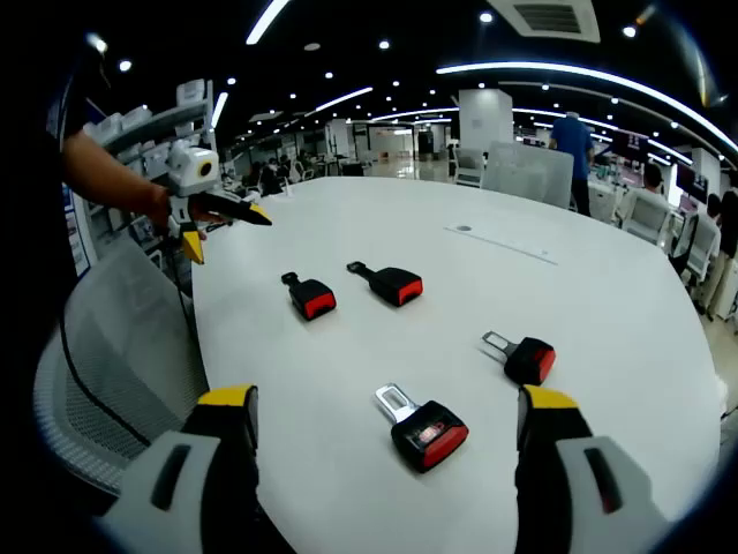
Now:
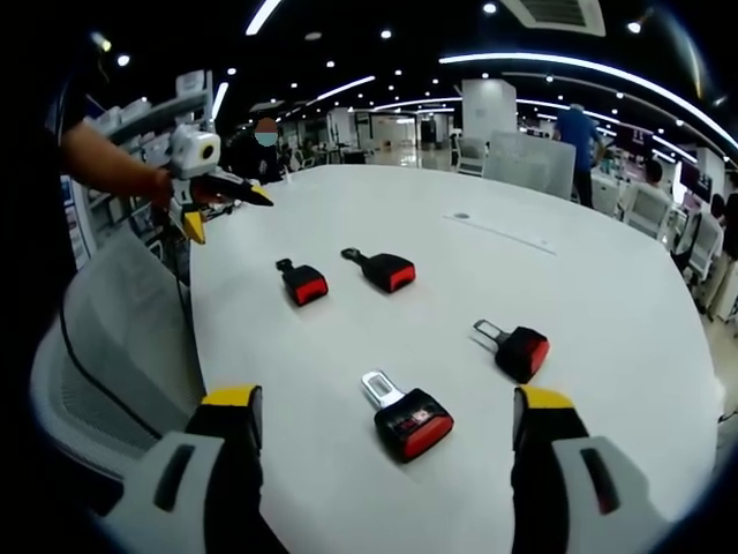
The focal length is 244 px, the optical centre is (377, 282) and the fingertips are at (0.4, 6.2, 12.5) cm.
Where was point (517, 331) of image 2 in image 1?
[524, 342]
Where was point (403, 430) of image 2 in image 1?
[421, 441]
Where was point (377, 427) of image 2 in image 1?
[394, 440]
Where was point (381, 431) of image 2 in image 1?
[398, 443]
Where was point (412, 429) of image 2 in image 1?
[429, 441]
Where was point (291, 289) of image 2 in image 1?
[298, 303]
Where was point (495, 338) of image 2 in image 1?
[503, 349]
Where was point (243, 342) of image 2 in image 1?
[250, 356]
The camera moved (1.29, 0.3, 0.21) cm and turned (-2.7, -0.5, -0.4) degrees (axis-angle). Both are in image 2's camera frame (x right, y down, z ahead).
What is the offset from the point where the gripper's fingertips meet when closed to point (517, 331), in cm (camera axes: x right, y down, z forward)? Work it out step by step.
Same point in image 1: (524, 342)
Lens distortion: too large to triangulate
Depth by eye ~ 21.5 cm
Right of the camera ~ 14.2 cm
Down from the camera ~ 5.0 cm
From the fingertips = (right, down, depth) - fingertips = (14.2, 5.0, 21.5) - (0.4, 6.2, 12.5) = (13.8, -1.2, 9.0) cm
Between the fingers? no
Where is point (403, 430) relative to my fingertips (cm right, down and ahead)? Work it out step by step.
Same point in image 1: (421, 441)
Lens distortion: too large to triangulate
Depth by eye ~ 14.6 cm
Right of the camera ~ 1.8 cm
Down from the camera ~ 10.2 cm
From the fingertips = (right, down, depth) - fingertips = (1.8, 10.2, 14.6) - (0.4, 6.2, 12.5) = (1.4, 4.0, 2.1) cm
Between the fingers? no
